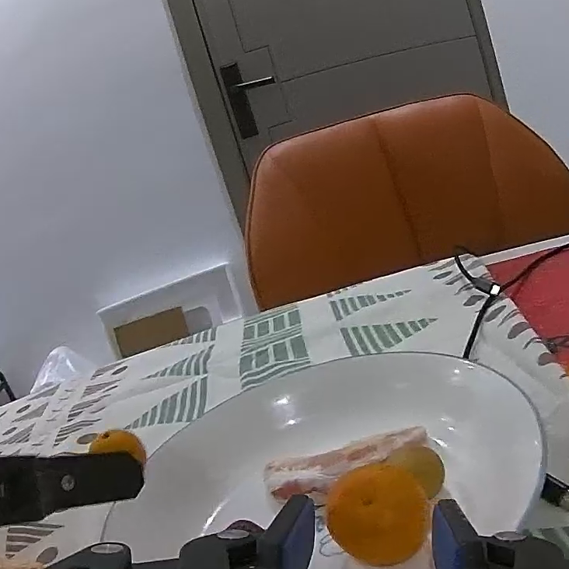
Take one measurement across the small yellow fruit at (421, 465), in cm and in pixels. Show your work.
Physical size ≈ 2.5 cm
Opposite edges: (399, 447), (442, 483)
Size in the image = √((442 - 399)² + (483 - 447)²) = 56 px
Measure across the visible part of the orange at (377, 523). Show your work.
Physical size ≈ 4.1 cm
Opposite edges: (376, 565), (380, 463)
Size in the image = √((380 - 376)² + (565 - 463)²) = 102 px
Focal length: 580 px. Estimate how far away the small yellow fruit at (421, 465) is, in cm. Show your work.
Depth = focal length × physical size / size in the image = 580 × 2.5 / 56 = 25.9 cm
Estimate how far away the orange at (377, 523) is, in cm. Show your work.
Depth = focal length × physical size / size in the image = 580 × 4.1 / 102 = 23.3 cm
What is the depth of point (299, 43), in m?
1.488
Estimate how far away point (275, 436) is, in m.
0.324
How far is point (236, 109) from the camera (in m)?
1.550
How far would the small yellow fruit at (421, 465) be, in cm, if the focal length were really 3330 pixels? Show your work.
Depth = focal length × physical size / size in the image = 3330 × 2.5 / 56 = 148.7 cm
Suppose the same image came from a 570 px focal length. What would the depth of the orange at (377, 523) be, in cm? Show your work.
Depth = focal length × physical size / size in the image = 570 × 4.1 / 102 = 22.9 cm
